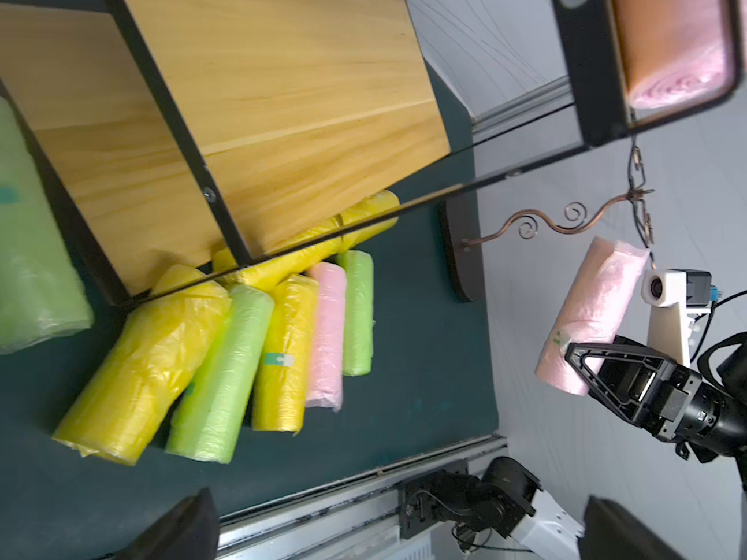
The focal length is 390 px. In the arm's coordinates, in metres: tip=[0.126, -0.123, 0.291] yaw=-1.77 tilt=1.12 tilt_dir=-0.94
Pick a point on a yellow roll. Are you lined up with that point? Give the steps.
Yellow roll: pixel (112, 419)
Where the gripper would land if it went straight down: (51, 452)
Error right in the picture: about 0.016 m
Error up in the picture: about 0.020 m
Picture right, in the arm's axes = (cos(yaw), sin(yaw)) = (cos(-1.77), sin(-1.77)) = (-0.198, -0.980)
Picture up, in the arm's axes = (-sin(yaw), cos(yaw)) = (0.980, -0.198)
Move = error right * picture right + error up * picture up = 0.016 * (-0.198, -0.980) + 0.020 * (0.980, -0.198) = (0.016, -0.020) m
New position = tip + move = (0.126, -0.123) + (0.016, -0.020) = (0.142, -0.143) m
Length of the move = sqrt(0.016^2 + (-0.020)^2) = 0.026 m
Lined up (within 0.02 m)? 0.026 >= 0.02, so no
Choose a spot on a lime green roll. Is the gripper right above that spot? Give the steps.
Lime green roll: pixel (208, 417)
Where the gripper would land if it went straight down: (51, 452)
Error right in the picture: about 0.083 m
Error up in the picture: about 0.020 m
Picture right, in the arm's axes = (cos(yaw), sin(yaw)) = (cos(-1.77), sin(-1.77)) = (-0.198, -0.980)
Picture up, in the arm's axes = (-sin(yaw), cos(yaw)) = (0.980, -0.198)
Move = error right * picture right + error up * picture up = 0.083 * (-0.198, -0.980) + 0.020 * (0.980, -0.198) = (0.003, -0.085) m
New position = tip + move = (0.126, -0.123) + (0.003, -0.085) = (0.129, -0.208) m
Length of the move = sqrt(0.003^2 + (-0.085)^2) = 0.085 m
Lined up (within 0.02 m)? 0.085 >= 0.02, so no
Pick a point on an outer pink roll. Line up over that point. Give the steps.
Outer pink roll: pixel (612, 267)
Where the gripper would land if it went straight down: (51, 452)
Error right in the picture: about 0.295 m
Error up in the picture: about 0.140 m
Picture right, in the arm's axes = (cos(yaw), sin(yaw)) = (cos(-1.77), sin(-1.77)) = (-0.198, -0.980)
Picture up, in the arm's axes = (-sin(yaw), cos(yaw)) = (0.980, -0.198)
Move = error right * picture right + error up * picture up = 0.295 * (-0.198, -0.980) + 0.140 * (0.980, -0.198) = (0.079, -0.317) m
New position = tip + move = (0.126, -0.123) + (0.079, -0.317) = (0.205, -0.440) m
Length of the move = sqrt(0.079^2 + (-0.317)^2) = 0.327 m
Lined up to begin with (within 0.02 m)? 0.327 >= 0.02, so no
